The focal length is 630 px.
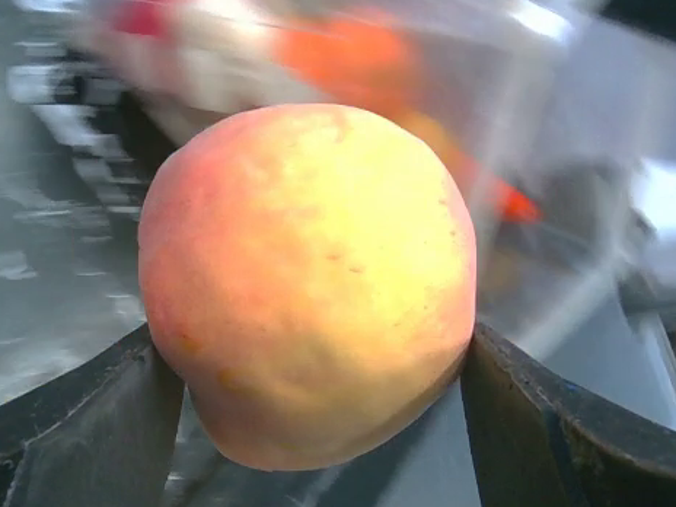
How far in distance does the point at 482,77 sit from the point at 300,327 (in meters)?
0.132

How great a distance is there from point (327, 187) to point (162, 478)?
0.066 meters

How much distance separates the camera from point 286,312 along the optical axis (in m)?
0.107

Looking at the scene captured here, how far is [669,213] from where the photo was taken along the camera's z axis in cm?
48.3

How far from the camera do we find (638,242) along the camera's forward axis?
495 millimetres

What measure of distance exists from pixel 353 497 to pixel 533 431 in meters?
0.384

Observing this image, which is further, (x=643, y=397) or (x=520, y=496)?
(x=643, y=397)

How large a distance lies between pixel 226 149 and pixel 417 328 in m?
0.048

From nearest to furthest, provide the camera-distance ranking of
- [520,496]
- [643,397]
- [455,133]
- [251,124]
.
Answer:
[520,496] → [251,124] → [455,133] → [643,397]

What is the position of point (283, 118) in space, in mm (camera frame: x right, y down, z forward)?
(-10, -26, 120)

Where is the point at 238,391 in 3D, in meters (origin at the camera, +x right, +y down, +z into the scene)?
(-0.018, 0.024, 0.112)

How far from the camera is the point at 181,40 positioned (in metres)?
0.270

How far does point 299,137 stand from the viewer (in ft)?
0.381

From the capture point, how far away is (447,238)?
0.119 m

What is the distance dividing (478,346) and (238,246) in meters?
0.052

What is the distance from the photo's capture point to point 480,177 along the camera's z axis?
224 mm

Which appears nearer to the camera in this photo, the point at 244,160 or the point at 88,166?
the point at 244,160

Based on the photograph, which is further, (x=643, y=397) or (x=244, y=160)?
(x=643, y=397)

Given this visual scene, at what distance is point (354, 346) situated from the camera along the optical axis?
109mm

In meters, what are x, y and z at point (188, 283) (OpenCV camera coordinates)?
(-0.026, 0.005, 0.110)

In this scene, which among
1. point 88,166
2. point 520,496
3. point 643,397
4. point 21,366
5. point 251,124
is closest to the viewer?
point 520,496

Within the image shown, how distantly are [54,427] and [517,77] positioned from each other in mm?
169

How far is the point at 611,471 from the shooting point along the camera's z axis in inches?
2.64
